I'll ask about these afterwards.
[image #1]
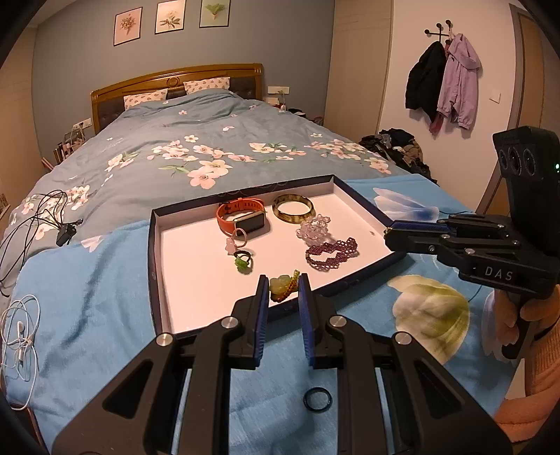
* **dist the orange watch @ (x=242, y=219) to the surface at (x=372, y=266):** 159 mm
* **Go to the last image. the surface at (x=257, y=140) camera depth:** 902 mm
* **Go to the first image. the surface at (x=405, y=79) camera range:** 1293 mm
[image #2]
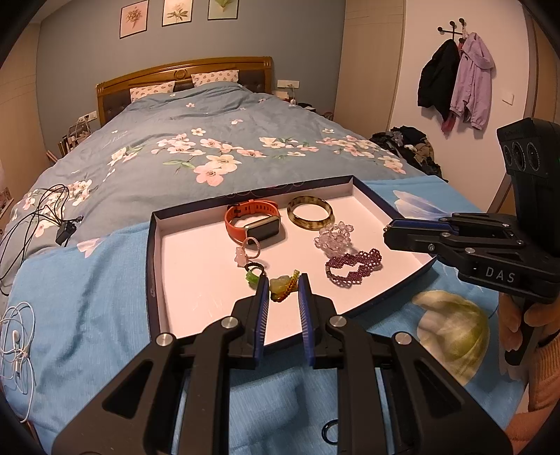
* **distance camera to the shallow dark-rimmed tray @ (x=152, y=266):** 179 mm
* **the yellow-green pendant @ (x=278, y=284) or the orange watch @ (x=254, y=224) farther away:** the orange watch
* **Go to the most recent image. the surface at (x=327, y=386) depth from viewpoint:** 131 mm
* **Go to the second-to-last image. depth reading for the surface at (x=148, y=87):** 1409 mm
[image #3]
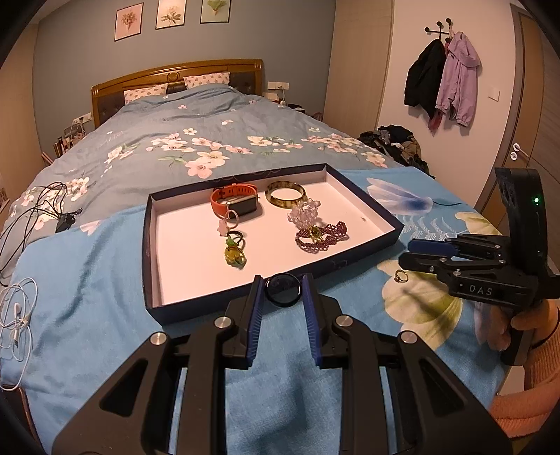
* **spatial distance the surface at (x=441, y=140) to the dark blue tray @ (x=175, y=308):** 1827 mm
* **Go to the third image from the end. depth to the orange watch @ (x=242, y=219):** 258 mm
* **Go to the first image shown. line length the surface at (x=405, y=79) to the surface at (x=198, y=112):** 1716 mm
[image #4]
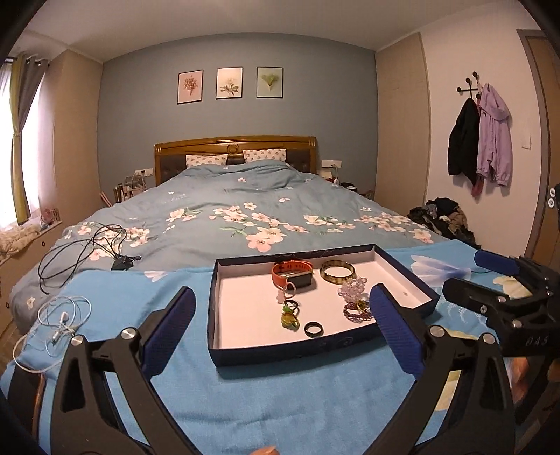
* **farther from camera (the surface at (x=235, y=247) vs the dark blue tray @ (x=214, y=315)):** the surface at (x=235, y=247)
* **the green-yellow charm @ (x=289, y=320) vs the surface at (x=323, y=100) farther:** the surface at (x=323, y=100)
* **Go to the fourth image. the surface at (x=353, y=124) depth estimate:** 2318 mm
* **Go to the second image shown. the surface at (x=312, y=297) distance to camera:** 98 mm
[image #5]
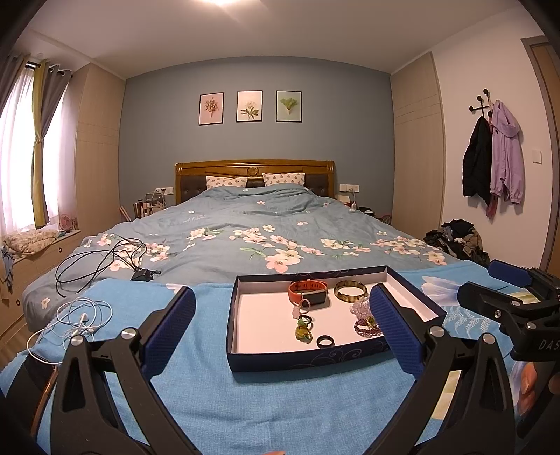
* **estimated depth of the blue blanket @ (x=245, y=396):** 164 mm
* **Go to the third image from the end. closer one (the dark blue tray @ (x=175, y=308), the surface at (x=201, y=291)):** the dark blue tray @ (x=175, y=308)
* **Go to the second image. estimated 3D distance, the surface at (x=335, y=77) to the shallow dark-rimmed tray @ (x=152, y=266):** 2751 mm
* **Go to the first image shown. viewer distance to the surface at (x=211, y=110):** 1392 mm
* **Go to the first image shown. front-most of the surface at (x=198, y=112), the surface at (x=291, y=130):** the surface at (x=291, y=130)
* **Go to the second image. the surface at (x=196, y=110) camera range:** 1183 mm
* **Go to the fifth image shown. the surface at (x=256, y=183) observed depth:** 2221 mm
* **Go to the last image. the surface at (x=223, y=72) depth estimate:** 2034 mm
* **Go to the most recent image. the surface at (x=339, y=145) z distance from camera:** 2348 mm
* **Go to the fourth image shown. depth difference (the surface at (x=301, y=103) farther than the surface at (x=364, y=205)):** 998 mm
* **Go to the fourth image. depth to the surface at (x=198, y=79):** 1857 mm
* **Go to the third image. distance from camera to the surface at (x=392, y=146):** 1424 mm
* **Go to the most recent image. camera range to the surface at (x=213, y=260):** 607 mm
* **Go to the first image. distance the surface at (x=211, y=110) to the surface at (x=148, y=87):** 835 mm
